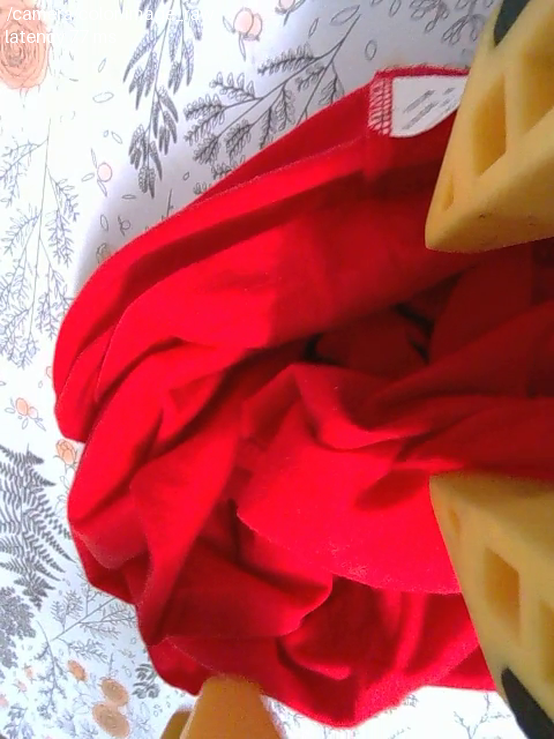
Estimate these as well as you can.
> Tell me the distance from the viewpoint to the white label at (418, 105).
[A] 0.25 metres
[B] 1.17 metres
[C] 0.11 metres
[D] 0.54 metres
[C] 0.11 metres
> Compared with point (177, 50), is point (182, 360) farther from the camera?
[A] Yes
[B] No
[B] No
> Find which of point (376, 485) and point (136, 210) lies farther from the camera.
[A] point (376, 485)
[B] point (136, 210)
[B] point (136, 210)
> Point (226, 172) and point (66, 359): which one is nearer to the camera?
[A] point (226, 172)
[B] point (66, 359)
[B] point (66, 359)
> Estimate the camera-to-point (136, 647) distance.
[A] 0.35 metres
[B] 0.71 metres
[A] 0.35 metres
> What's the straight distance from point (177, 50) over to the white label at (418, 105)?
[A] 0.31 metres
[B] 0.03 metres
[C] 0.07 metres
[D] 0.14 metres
[D] 0.14 metres
